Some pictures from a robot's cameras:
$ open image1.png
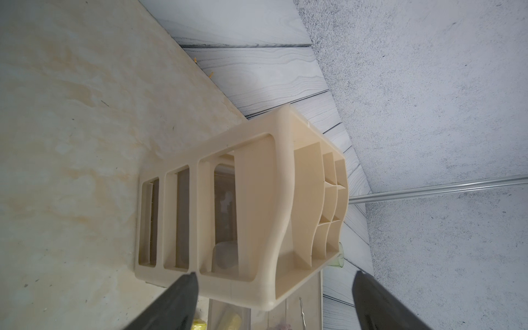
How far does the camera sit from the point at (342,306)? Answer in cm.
81.2
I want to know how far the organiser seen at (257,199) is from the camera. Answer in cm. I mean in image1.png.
16.6
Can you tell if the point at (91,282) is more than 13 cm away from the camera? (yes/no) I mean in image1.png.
Yes
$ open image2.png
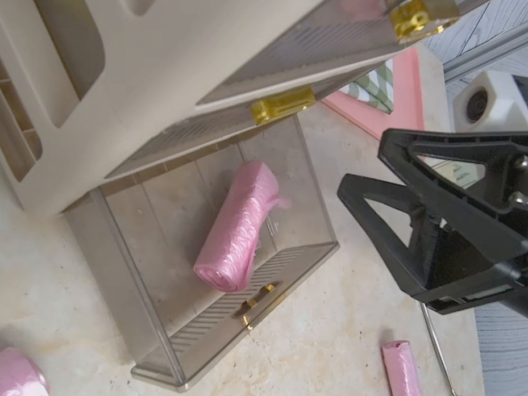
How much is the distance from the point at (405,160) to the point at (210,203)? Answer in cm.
17.8
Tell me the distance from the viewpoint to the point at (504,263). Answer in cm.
18.7
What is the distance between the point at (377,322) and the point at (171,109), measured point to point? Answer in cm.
43.2
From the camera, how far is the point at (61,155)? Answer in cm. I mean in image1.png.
24.0
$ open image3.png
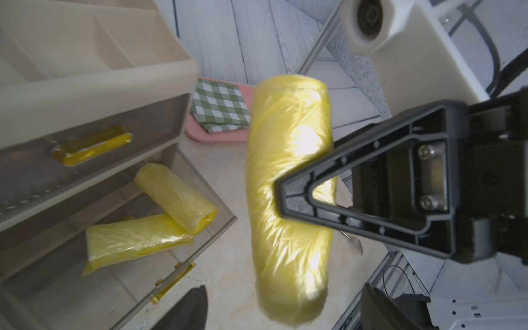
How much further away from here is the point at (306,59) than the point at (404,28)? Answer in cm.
68.2
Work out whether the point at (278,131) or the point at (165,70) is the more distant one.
point at (165,70)
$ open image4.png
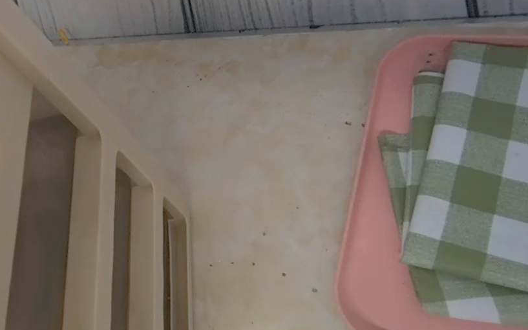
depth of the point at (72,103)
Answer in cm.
18.0
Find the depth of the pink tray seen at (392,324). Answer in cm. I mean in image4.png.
31.9
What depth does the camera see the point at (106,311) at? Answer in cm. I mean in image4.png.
18.3
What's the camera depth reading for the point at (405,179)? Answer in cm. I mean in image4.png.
34.8
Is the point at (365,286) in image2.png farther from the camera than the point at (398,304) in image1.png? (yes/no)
Yes
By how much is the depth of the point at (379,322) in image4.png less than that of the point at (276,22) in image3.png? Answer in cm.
32.8
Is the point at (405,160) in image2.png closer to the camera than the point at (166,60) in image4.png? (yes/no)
Yes
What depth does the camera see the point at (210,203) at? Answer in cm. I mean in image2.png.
32.9
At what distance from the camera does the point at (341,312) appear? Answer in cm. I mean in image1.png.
80.6
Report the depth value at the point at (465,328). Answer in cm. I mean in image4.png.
31.2
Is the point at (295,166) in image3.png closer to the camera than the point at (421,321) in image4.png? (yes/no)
Yes
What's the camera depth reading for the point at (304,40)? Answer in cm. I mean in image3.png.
75.2
